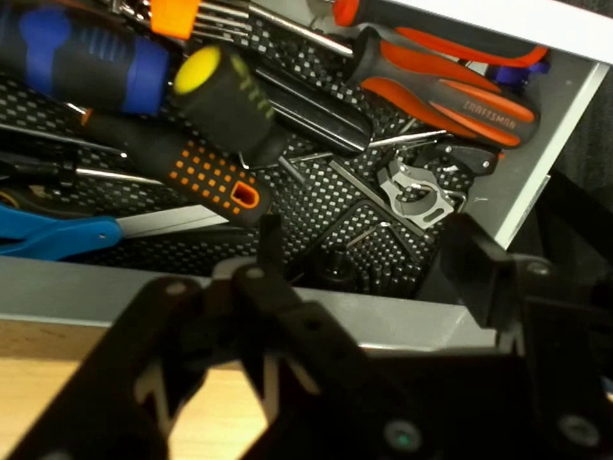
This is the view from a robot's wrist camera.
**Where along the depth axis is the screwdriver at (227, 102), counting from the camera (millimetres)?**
The screwdriver at (227, 102) sits about 213 mm away.

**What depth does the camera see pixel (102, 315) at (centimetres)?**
I'd estimate 20.5 cm.

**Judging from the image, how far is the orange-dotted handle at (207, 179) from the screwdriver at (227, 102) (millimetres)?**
Just about 52 mm.

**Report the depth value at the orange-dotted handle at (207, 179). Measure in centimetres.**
About 25.2 cm.

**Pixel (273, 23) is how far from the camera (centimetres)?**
23.2 cm or so.

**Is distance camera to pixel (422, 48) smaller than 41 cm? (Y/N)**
Y.

